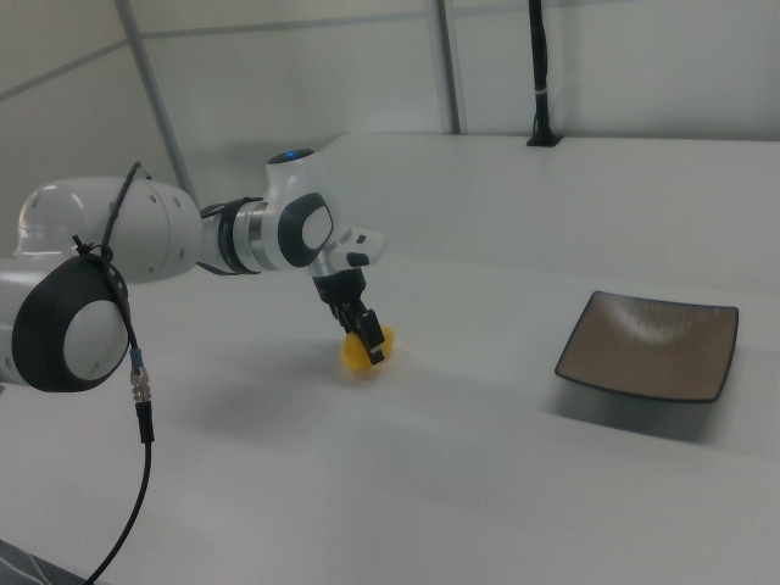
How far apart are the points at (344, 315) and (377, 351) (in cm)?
7.7
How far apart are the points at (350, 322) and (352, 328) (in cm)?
1.0
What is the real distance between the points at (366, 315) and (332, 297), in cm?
5.8
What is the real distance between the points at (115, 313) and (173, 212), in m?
0.16
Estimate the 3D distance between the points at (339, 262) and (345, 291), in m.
0.06
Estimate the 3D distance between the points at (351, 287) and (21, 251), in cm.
51.3
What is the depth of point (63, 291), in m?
0.60
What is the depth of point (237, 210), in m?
0.98
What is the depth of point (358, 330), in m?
1.13
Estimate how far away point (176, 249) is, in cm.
75.2
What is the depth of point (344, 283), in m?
1.09
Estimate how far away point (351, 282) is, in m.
1.10
